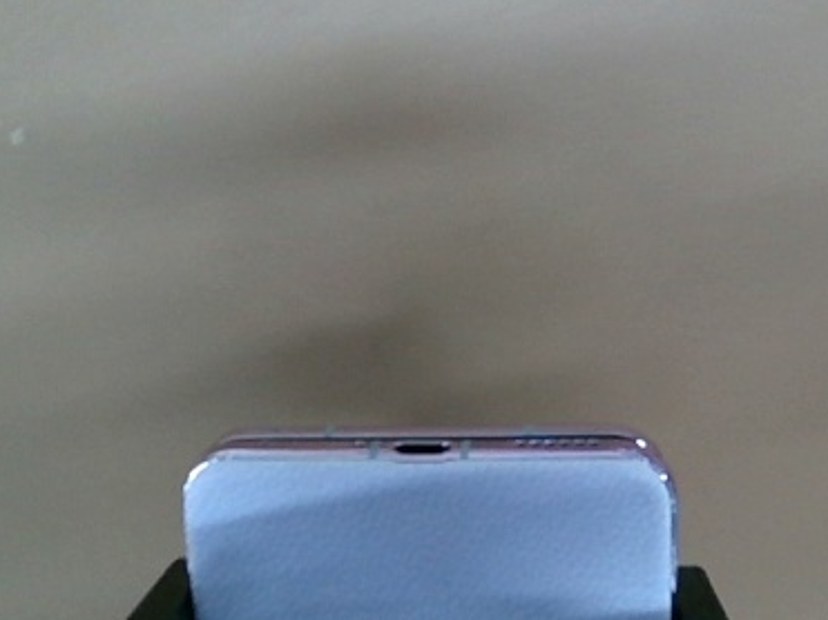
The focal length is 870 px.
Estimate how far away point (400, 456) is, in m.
0.128
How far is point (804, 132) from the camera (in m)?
0.274
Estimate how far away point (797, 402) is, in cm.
30.2
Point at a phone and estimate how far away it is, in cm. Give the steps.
Pixel: (434, 607)
Endpoints: (197, 609), (670, 609)
Size in the image = 670 − 197 = 473 px
True size ≈ 7.2 cm
Distance from the camera = focal length × true size / size in the image = 870 × 7.2 / 473 = 13.2 cm
